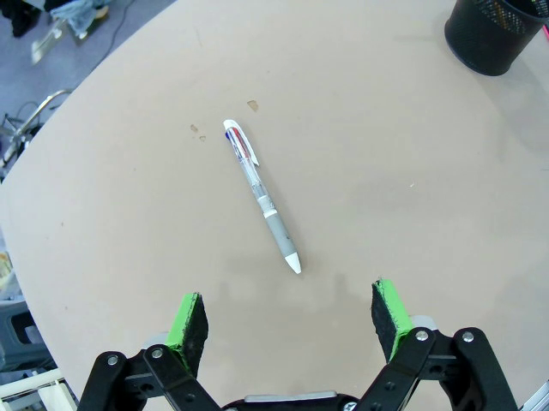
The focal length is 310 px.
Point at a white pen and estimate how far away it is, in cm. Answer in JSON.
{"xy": [262, 195], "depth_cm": 24.8}
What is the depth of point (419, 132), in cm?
23.8
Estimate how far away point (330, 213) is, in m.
0.245
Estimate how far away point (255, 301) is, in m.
0.248
